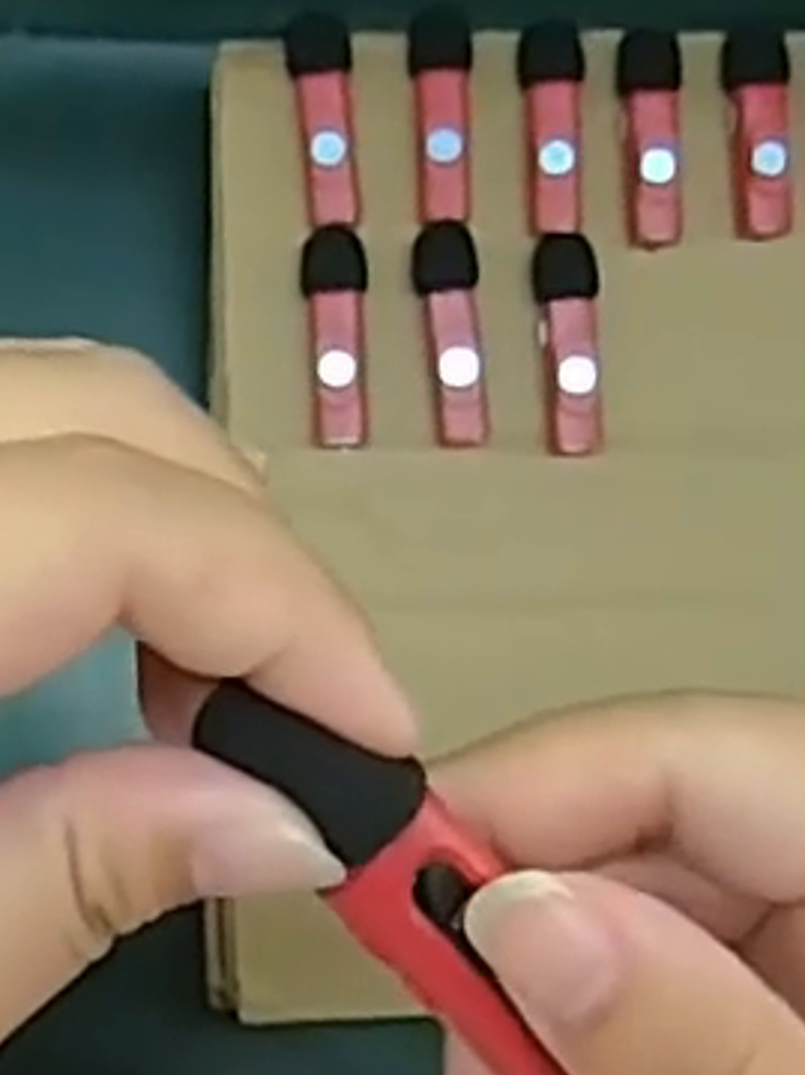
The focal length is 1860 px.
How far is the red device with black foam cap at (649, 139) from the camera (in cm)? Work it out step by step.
Edges: (649, 29), (650, 250)
Physical size ≈ 6.7 cm
Size in pixels = √((650 − 649)² + (250 − 29)²) = 221 px
Depth = focal length × physical size / size in pixels = 1860 × 6.7 / 221 = 56.4 cm
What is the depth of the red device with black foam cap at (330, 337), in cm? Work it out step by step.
Edges: (334, 224), (334, 449)
Physical size ≈ 6.7 cm
Size in pixels = 449 − 224 = 225 px
Depth = focal length × physical size / size in pixels = 1860 × 6.7 / 225 = 55.4 cm
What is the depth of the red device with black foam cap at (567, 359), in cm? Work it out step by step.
Edges: (563, 232), (570, 456)
Physical size ≈ 6.7 cm
Size in pixels = √((570 − 563)² + (456 − 232)²) = 224 px
Depth = focal length × physical size / size in pixels = 1860 × 6.7 / 224 = 55.6 cm
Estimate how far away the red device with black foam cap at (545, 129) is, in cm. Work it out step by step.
Edges: (549, 22), (549, 234)
Physical size ≈ 6.4 cm
Size in pixels = 234 − 22 = 212 px
Depth = focal length × physical size / size in pixels = 1860 × 6.4 / 212 = 56.2 cm
